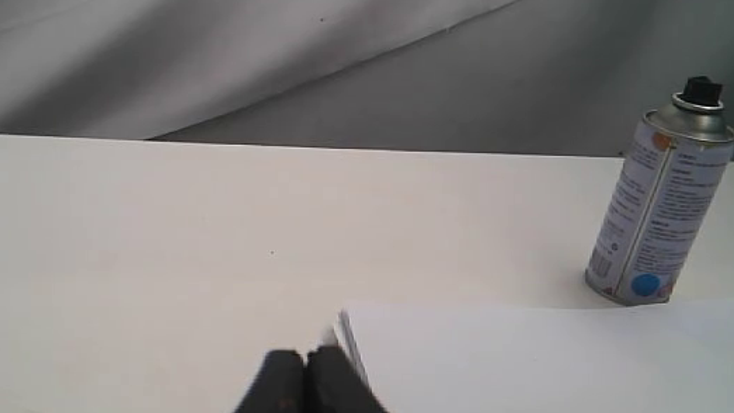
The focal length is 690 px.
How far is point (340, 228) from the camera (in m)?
0.569
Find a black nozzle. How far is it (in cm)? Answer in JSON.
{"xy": [703, 93], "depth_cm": 43.6}
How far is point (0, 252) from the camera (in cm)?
49.5
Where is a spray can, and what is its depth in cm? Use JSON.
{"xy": [679, 156], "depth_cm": 43.4}
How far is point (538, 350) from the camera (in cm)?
44.1
